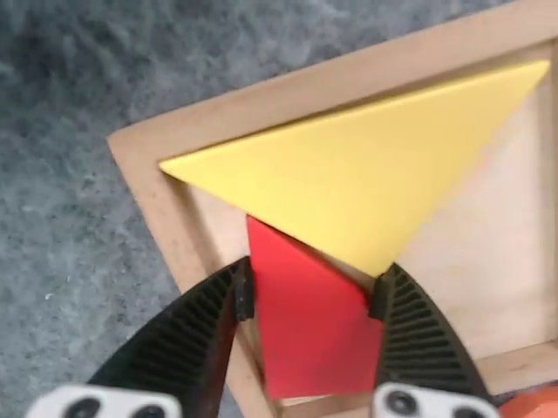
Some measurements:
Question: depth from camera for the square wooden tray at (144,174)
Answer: The depth is 10.2 centimetres.

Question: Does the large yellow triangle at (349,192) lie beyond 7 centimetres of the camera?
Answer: yep

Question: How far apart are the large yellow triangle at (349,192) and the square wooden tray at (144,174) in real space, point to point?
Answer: Somewhere around 5.5 centimetres.

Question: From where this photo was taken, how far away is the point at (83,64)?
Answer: Around 9.8 centimetres.

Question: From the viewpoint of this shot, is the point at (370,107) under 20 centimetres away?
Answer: yep

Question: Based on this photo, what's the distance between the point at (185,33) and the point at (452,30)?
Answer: ~6.3 centimetres

